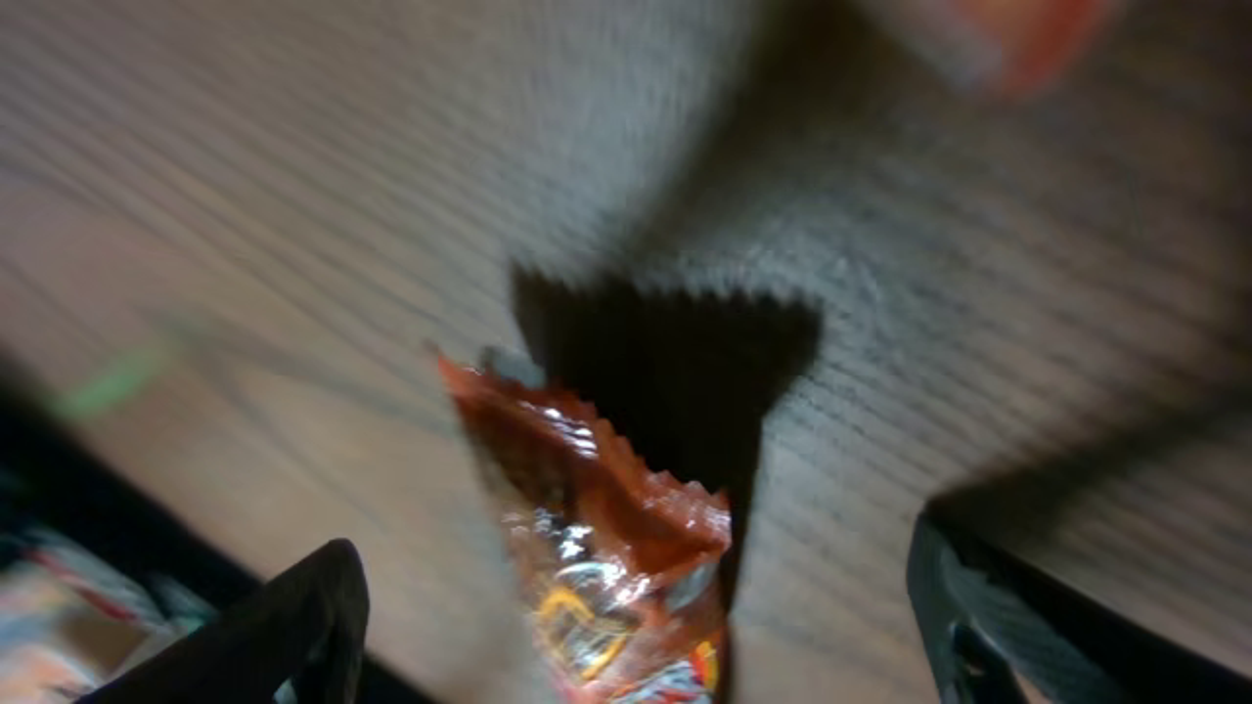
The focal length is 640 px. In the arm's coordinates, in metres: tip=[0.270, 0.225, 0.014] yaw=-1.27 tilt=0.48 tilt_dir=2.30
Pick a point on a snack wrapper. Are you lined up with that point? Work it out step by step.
Snack wrapper: pixel (615, 530)
Where the gripper would land: (627, 566)
Error right in the picture ≈ -0.003 m
Error up in the picture ≈ 0.005 m
Picture right, in the arm's axes = (cos(yaw), sin(yaw)) = (cos(-1.27), sin(-1.27)) = (0.296, -0.955)
Picture up, in the arm's axes = (-sin(yaw), cos(yaw)) = (0.955, 0.296)
Move = error right × picture right + error up × picture up = -0.003 × (0.296, -0.955) + 0.005 × (0.955, 0.296) = (0.004, 0.004) m
Goal = tip + move = (0.270, 0.225) + (0.004, 0.004) = (0.274, 0.229) m
Length of the move = √(0.004² + 0.004²) = 0.006 m
Lined up (within 0.02 m)? 0.006 < 0.02, so yes
